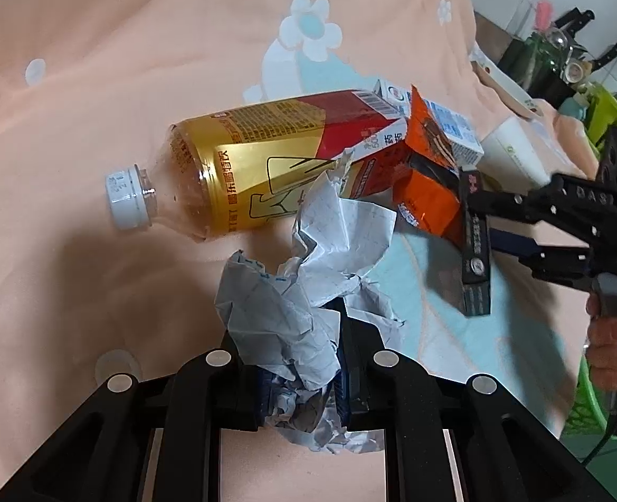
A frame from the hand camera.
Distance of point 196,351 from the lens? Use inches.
5.8 inches
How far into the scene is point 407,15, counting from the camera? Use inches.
14.8 inches
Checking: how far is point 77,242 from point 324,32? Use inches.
14.5 inches
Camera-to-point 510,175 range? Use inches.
10.7 inches
